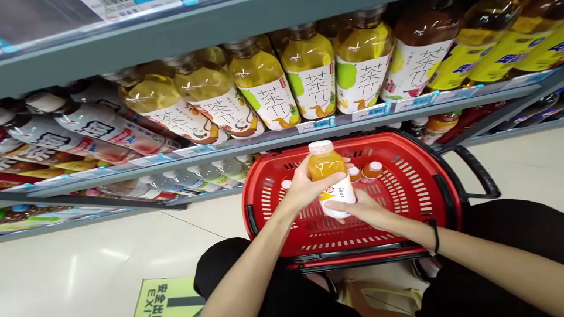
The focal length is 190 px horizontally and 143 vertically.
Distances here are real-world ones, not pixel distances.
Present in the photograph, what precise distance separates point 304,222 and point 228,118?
60.3 cm

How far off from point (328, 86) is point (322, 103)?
0.136ft

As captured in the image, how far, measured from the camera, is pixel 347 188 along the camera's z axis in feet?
1.005

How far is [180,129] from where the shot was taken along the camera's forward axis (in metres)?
0.337

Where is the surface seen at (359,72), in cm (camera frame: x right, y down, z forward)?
(11.1, -16.1, 24.7)

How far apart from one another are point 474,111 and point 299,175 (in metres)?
0.550

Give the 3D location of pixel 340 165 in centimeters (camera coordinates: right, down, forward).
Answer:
(9.8, 1.6, 29.9)

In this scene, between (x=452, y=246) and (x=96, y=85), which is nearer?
(x=452, y=246)

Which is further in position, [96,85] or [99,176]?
[99,176]

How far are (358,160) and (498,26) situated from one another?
0.446 meters

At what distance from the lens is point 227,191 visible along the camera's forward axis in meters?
0.796

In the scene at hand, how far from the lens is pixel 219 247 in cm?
39.6

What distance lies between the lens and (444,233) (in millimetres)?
254

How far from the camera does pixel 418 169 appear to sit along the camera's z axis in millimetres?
444

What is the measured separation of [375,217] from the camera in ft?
0.942

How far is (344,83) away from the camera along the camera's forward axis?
28.2cm

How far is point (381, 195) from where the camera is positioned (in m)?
0.690

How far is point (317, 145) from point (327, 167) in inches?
2.00

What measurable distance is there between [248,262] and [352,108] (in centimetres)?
37.5

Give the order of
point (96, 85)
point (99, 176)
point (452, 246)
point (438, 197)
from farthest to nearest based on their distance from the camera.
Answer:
point (99, 176) > point (438, 197) > point (96, 85) > point (452, 246)

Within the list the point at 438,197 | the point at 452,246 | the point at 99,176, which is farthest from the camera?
the point at 99,176

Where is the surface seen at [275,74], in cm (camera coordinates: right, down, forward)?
(-0.7, -15.6, 25.9)
